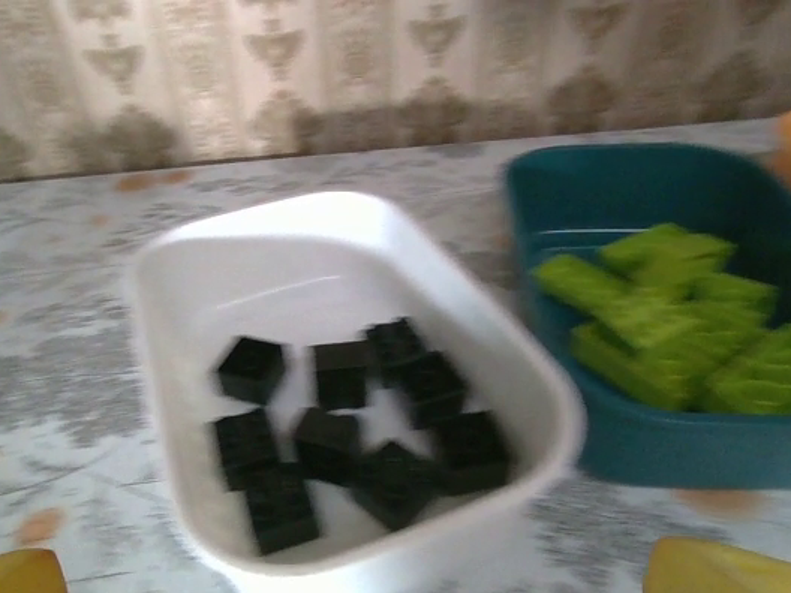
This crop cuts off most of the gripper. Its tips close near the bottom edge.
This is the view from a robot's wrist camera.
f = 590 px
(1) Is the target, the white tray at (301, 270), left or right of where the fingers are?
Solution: left
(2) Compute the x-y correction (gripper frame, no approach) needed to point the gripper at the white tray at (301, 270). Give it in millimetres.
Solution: left by 30 mm, down by 45 mm
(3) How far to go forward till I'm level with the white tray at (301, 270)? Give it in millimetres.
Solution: 308 mm
